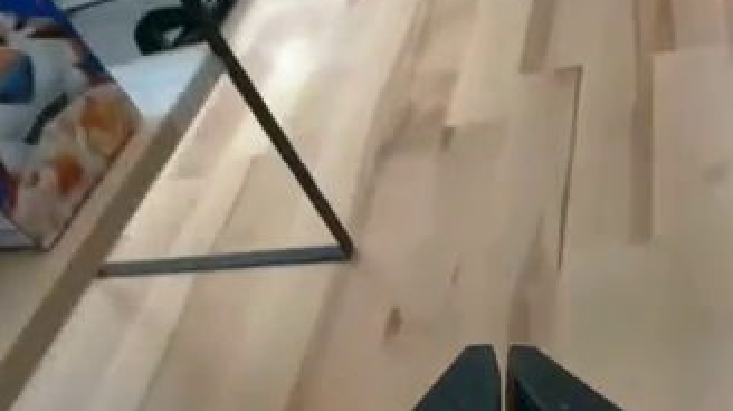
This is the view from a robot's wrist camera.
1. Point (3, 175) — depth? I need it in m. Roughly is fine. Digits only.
0.25
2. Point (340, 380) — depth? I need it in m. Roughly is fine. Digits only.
0.36
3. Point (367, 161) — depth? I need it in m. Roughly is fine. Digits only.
0.48
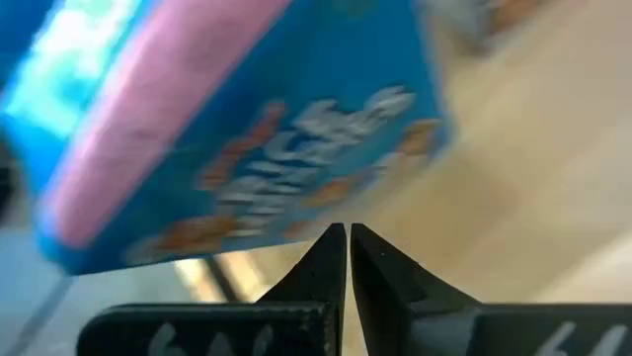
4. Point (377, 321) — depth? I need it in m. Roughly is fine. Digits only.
0.07
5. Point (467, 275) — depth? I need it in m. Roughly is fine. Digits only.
0.14
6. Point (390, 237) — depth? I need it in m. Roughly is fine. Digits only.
0.15
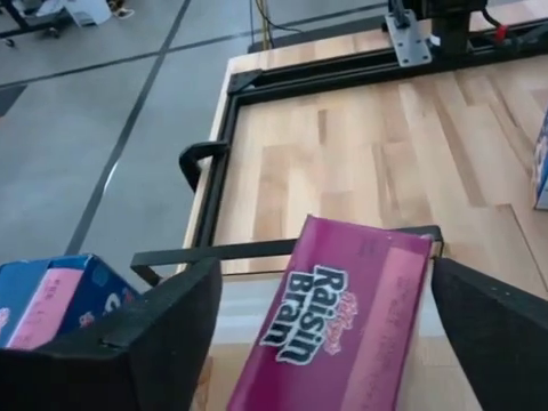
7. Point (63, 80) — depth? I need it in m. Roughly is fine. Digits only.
3.03
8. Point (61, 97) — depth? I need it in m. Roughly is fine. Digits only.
2.85
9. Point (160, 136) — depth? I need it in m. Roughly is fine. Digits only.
2.21
